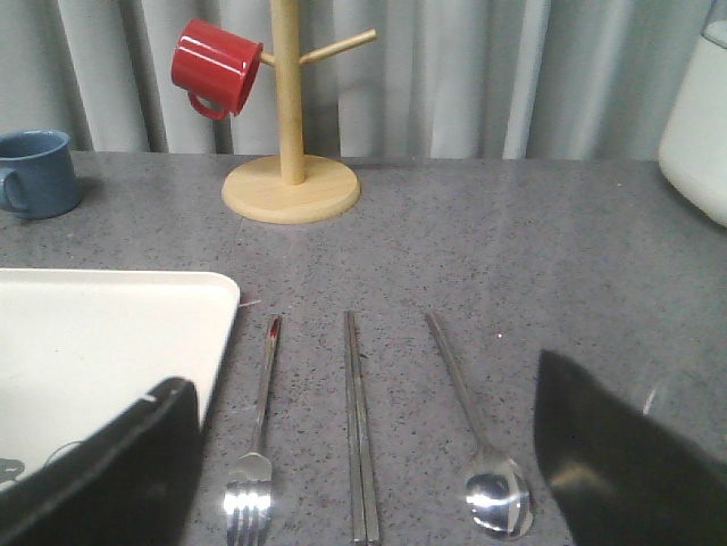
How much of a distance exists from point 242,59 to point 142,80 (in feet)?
0.752

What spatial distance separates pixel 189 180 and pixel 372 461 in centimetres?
42.0

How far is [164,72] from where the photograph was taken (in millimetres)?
662

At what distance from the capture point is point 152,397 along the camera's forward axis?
0.333 feet

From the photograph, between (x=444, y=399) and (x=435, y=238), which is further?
(x=435, y=238)

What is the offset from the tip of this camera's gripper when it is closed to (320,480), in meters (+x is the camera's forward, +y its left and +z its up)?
(0.205, 0.025, -0.094)

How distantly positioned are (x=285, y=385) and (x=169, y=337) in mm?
100

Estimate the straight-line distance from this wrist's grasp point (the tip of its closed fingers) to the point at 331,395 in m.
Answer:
0.264

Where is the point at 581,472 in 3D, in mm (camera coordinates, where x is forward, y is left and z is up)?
(97, -38, -36)

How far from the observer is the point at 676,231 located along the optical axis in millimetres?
562

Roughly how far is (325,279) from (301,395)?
13.3cm

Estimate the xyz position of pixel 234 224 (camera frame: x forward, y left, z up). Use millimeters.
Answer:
(557, 125, 35)

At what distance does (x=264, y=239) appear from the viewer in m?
0.534

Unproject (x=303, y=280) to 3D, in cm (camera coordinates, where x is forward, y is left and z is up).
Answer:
(48.2, 4.9, -1.8)

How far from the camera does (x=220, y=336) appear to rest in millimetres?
417

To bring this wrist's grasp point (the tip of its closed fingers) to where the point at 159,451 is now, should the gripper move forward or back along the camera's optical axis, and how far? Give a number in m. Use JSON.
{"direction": "back", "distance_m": 0.022}

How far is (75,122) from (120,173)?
0.125 metres

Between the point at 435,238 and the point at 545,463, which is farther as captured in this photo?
the point at 435,238

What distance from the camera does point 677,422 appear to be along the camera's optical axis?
1.185ft

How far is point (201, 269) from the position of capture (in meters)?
0.490

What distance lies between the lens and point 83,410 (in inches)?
14.10

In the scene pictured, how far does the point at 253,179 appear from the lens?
2.023 feet

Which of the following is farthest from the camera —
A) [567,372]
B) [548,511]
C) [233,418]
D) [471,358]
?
[471,358]

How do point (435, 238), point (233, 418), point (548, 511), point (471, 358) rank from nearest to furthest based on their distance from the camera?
point (548, 511) → point (233, 418) → point (471, 358) → point (435, 238)

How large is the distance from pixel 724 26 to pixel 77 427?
63.9 cm

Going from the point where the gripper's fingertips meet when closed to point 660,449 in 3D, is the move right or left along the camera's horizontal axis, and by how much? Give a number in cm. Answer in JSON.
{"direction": "right", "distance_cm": 4.0}

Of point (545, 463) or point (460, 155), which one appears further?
point (460, 155)
